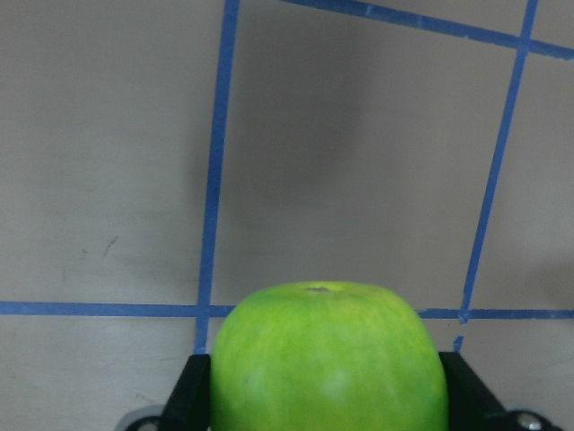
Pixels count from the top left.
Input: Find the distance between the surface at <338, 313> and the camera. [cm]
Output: 13.8 cm
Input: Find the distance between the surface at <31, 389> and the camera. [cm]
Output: 31.0 cm
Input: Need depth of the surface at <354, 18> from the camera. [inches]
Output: 12.0 in
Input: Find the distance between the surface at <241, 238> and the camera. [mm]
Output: 322 mm
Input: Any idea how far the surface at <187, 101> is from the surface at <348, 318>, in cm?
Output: 21.3 cm
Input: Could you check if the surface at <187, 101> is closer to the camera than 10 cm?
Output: no
